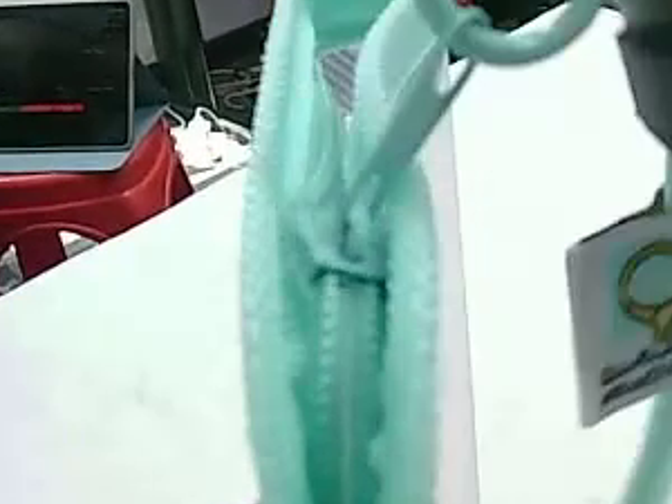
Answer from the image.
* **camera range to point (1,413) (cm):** 42
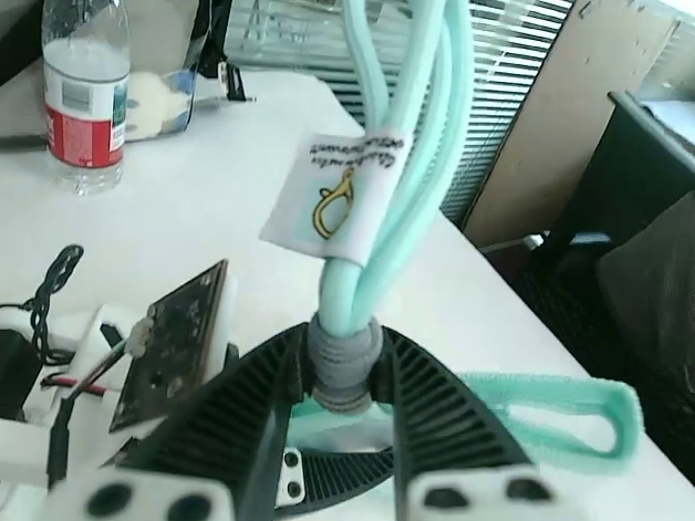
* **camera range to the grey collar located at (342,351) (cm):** 12
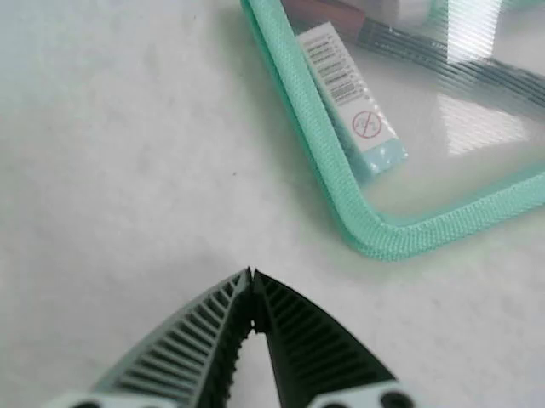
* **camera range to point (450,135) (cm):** 20
